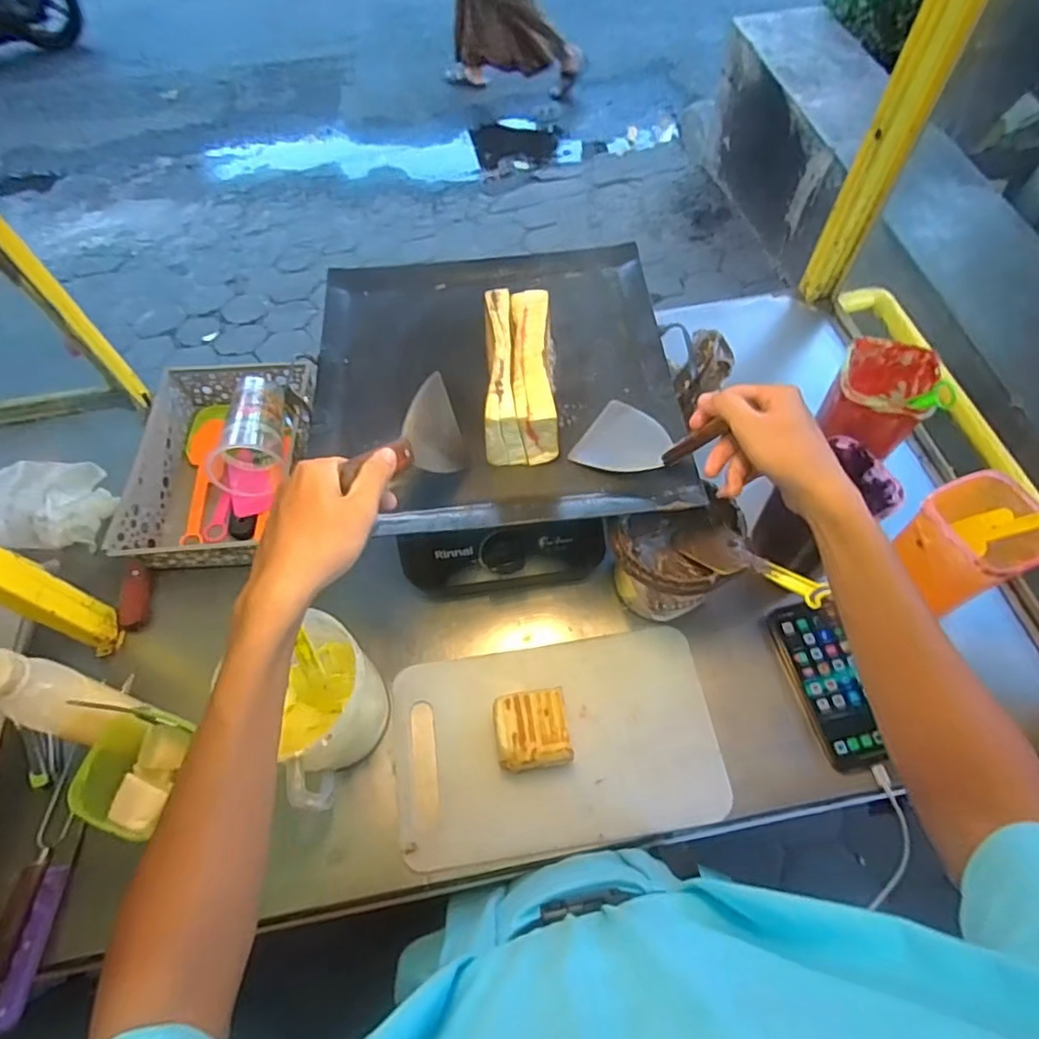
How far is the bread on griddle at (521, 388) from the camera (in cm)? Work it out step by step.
Endpoints: (514, 293), (523, 466)
Physical span: about 18.1 cm
Apparent span = sqrt((523 - 514)^2 + (466 - 293)^2) = 173 px
Focal length: about 600 px
Depth = focal length * physical span / apparent span = 600 * 18.1 / 173 = 62.8 cm
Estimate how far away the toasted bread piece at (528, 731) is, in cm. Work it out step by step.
Endpoints: (524, 691), (538, 769)
Physical span: about 7.9 cm
Apparent span = sqrt((538 - 524)^2 + (769 - 691)^2) = 79 px
Depth = focal length * physical span / apparent span = 600 * 7.9 / 79 = 60.0 cm
